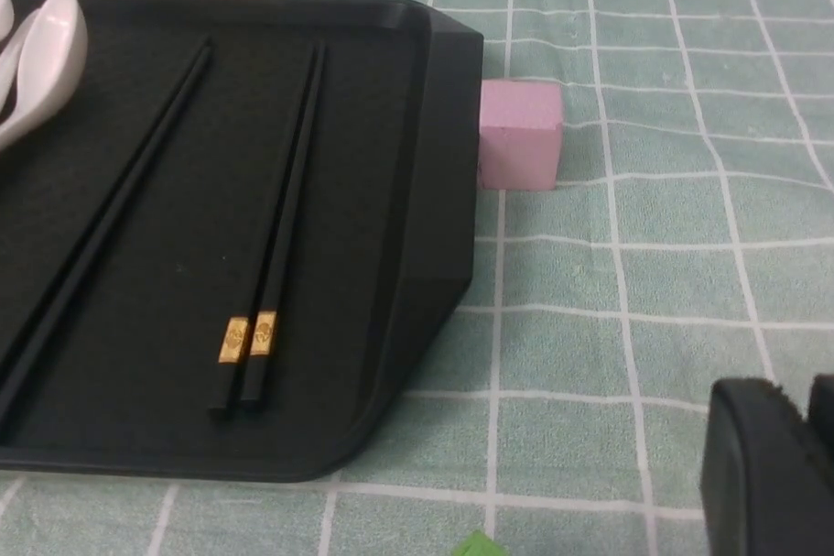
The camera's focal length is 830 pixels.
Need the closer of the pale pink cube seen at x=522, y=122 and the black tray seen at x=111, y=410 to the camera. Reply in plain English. The black tray, by the look of it.
